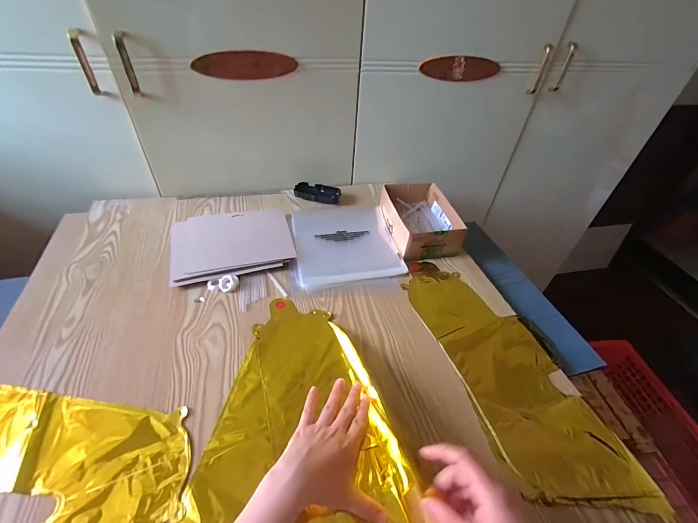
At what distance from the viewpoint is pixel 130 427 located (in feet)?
1.319

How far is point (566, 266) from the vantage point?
81.87 inches

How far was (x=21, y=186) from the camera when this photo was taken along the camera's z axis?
84.0cm

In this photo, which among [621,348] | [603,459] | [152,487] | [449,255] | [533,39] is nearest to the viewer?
[152,487]

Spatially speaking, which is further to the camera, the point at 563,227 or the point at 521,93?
the point at 563,227

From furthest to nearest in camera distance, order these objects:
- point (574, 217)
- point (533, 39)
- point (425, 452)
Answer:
point (574, 217) → point (533, 39) → point (425, 452)

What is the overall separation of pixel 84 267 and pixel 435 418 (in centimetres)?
64.8

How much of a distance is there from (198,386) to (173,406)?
0.036m

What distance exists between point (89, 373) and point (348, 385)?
0.362 meters

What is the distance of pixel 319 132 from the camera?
2.556 ft

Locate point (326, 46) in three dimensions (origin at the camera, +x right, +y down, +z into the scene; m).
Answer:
(-0.048, -0.456, 0.691)

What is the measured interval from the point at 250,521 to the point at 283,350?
0.738ft

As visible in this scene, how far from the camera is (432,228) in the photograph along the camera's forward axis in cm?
71.1

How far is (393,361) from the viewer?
49.4 centimetres

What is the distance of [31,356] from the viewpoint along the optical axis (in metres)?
0.465

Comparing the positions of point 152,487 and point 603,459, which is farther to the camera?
point 603,459

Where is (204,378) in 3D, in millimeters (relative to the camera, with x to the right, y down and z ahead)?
(-202, 164, 457)

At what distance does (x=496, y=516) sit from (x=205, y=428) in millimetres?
331

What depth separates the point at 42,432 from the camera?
1.286 feet

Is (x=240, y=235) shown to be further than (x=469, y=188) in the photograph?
No

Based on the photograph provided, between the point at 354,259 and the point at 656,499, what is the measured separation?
524 mm

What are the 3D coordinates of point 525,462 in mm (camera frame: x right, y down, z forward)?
(215, 245, 397)

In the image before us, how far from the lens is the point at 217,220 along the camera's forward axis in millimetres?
693
